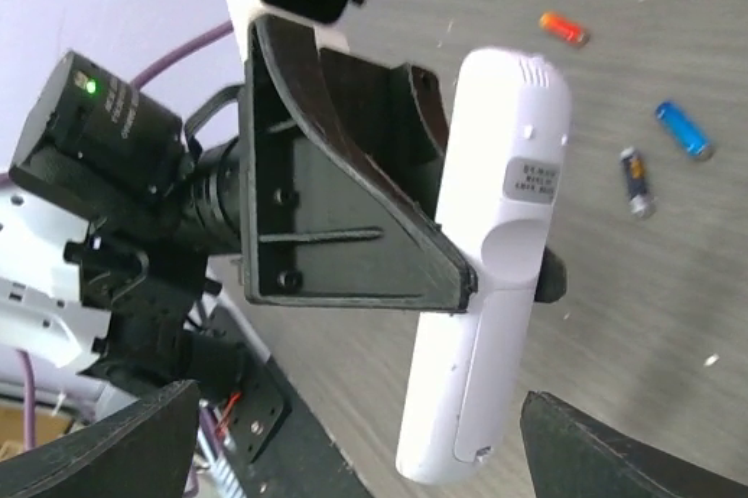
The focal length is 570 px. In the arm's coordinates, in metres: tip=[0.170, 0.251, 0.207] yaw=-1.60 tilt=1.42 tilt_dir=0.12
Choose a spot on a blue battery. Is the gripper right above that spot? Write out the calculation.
Blue battery: pixel (689, 134)
Where the gripper would land: (477, 439)
Offset right in the image: about 0.071 m
Offset up in the image: about 0.171 m
Image right, in the arm's axes = (cos(yaw), sin(yaw)) = (cos(-1.60), sin(-1.60)) = (-0.029, -1.000)
Image up, in the arm's axes = (-sin(yaw), cos(yaw)) = (1.000, -0.029)
Move = offset right * image right + offset up * image up = 0.071 * (-0.029, -1.000) + 0.171 * (1.000, -0.029) = (0.169, -0.076) m
Goal = tip + move = (0.170, 0.251) + (0.169, -0.076) = (0.339, 0.175) m
Distance to move = sqrt(0.169^2 + (-0.076)^2) = 0.185 m
Lined up (within 0.02 m)? 0.185 >= 0.02, so no
